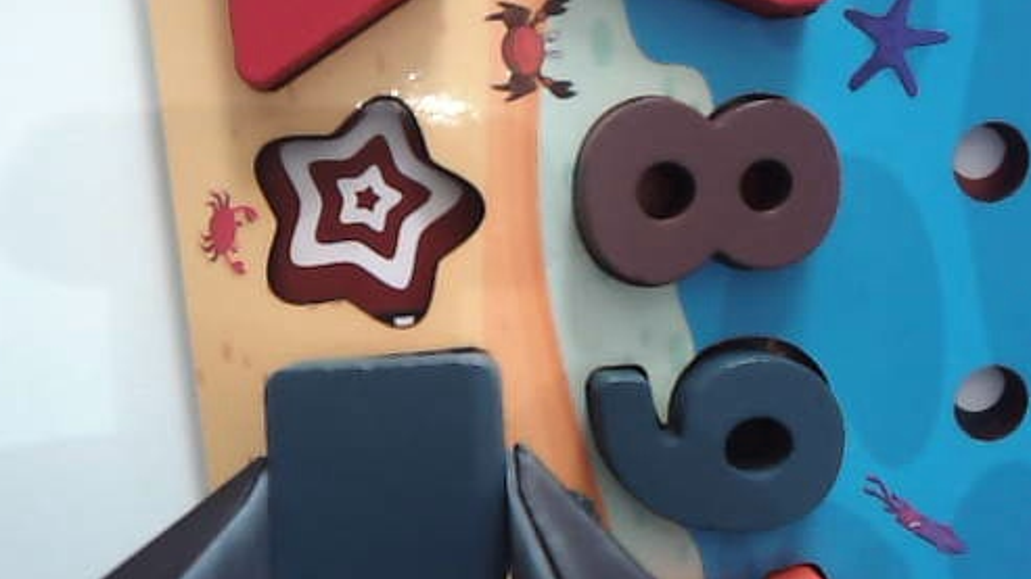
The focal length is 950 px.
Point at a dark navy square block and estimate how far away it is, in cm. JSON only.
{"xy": [385, 448], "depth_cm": 12.1}
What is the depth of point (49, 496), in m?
0.142
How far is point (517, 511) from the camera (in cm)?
11.0
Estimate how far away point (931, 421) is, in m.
0.149
